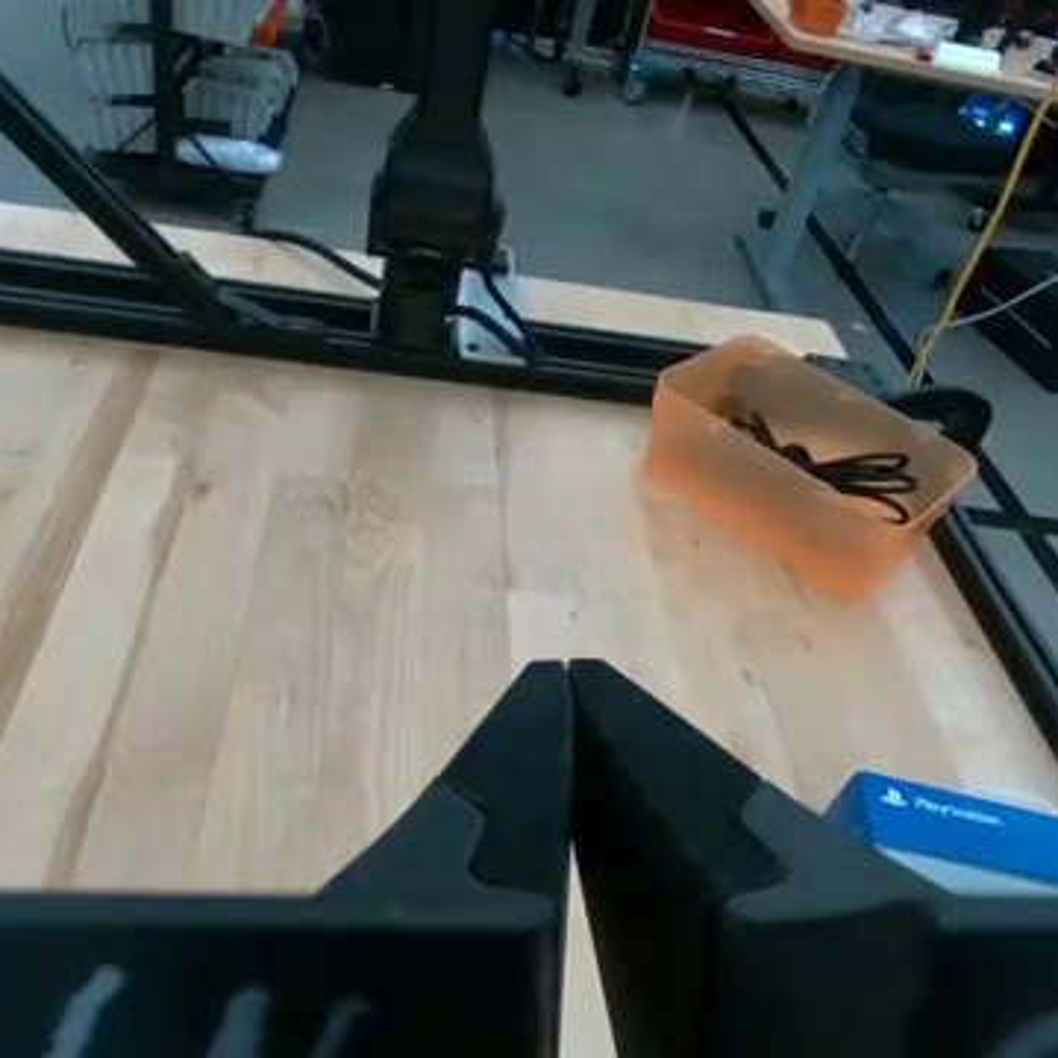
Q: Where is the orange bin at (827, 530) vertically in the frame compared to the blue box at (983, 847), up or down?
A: up
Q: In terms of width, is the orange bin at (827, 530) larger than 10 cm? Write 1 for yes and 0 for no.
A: 1
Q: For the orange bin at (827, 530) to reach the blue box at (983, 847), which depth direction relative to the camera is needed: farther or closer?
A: closer
